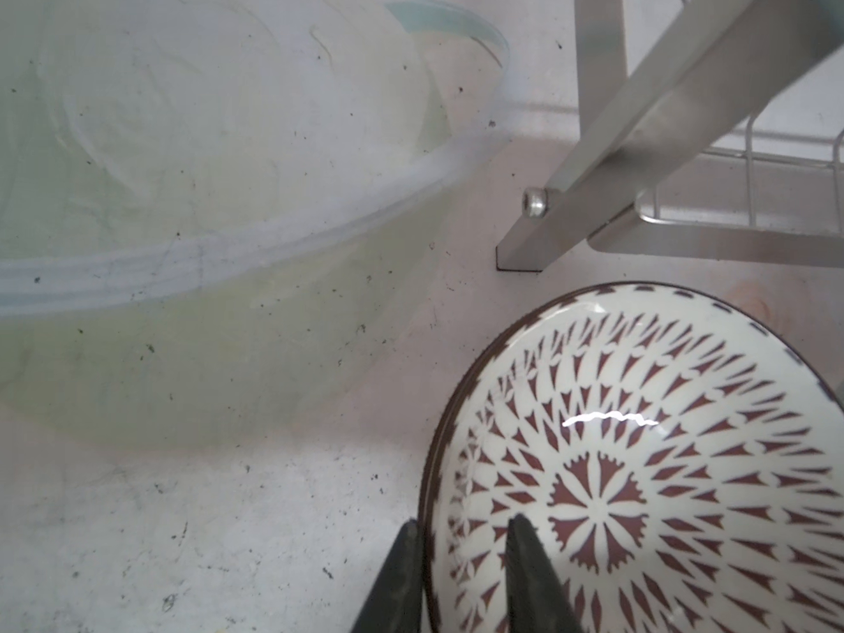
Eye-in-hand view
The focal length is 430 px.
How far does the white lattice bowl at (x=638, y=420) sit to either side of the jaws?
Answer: 0.053 m right
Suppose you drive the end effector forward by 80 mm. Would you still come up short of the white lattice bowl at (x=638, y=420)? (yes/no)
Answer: No
